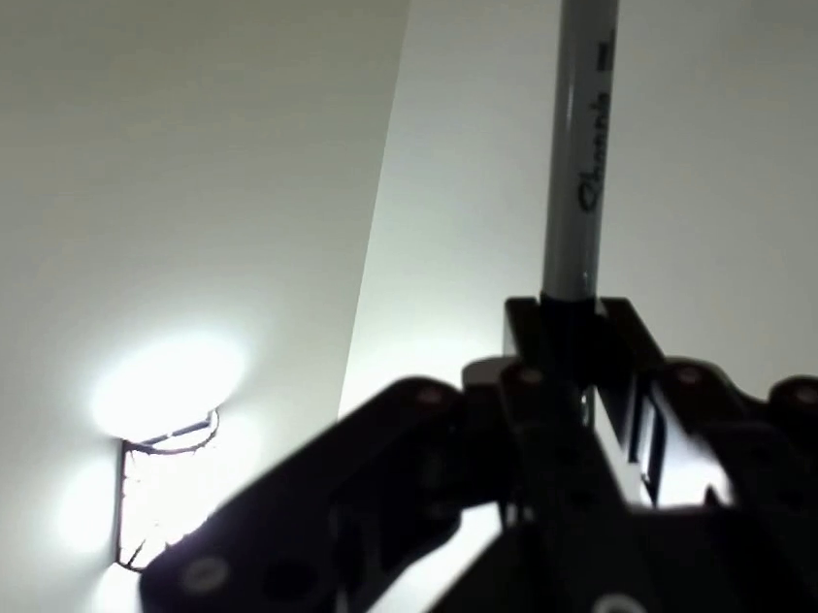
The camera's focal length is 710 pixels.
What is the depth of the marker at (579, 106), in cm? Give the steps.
Real size ≈ 1.1 cm
Edge pixels: (555, 105), (609, 109)
Size in the image = √((609 − 555)² + (109 − 105)²) = 54 px
Distance from the camera = focal length × real size / size in the image = 710 × 1.1 / 54 = 14.5 cm
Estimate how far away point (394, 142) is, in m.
1.642
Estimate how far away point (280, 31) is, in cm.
137.8
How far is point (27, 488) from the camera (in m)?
1.413
